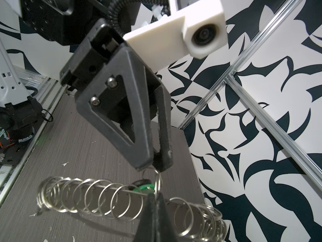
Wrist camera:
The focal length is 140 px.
closest to cam between pixel column 165, row 142 and pixel column 22, row 226?
Answer:
pixel column 165, row 142
Find the distance between pixel column 41, row 35 and pixel column 16, row 53. Measure in mm.
Answer:
591 mm
For this image, determine the depth of pixel column 16, row 53. Measure in mm.
Answer:
539 mm
Checking: how far is pixel column 11, row 207 from my camera right now? Measure in mm.
Answer:
317 mm
State how much farther from the camera pixel column 285, row 36 is than pixel column 41, row 35. Measure in mm.
Answer:
396 mm
Please tell me the depth of pixel column 160, row 39 as seen from the camera. Measure in mm.
Answer:
119 mm
